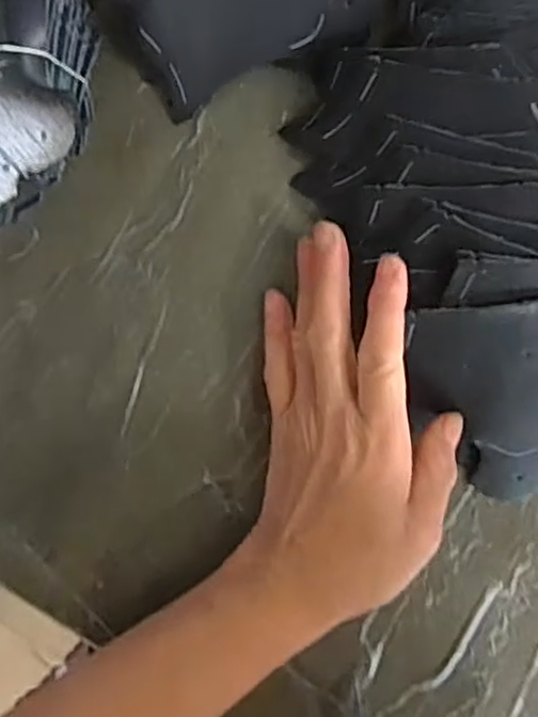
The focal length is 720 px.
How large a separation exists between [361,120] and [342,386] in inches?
4.72

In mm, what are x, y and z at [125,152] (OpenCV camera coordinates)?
(-73, -106, 348)

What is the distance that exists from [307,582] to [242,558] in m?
0.033

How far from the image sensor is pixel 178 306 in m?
0.363

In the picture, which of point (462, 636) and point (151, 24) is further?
point (462, 636)

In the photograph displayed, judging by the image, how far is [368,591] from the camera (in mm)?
325

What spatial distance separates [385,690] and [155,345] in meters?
0.200

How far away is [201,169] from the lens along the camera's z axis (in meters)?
0.351

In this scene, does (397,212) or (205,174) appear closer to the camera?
(397,212)

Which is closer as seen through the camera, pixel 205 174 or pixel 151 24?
pixel 151 24

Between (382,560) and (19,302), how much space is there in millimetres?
210

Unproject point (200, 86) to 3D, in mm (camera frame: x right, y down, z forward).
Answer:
(-34, -136, 336)

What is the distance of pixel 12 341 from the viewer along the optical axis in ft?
1.201

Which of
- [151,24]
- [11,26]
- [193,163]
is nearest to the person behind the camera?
[11,26]

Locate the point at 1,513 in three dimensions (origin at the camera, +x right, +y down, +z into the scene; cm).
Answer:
(-13.3, 7.2, 37.7)

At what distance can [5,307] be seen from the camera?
0.364m

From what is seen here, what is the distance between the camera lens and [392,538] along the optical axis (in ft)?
1.059

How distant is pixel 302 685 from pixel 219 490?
0.099m

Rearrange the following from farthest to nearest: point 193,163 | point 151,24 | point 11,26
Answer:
point 193,163, point 151,24, point 11,26

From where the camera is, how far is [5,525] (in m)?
0.378

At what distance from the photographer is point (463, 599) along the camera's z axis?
1.245 ft

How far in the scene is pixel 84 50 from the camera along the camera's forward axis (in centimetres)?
32.7

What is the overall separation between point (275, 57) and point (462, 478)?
8.89 inches
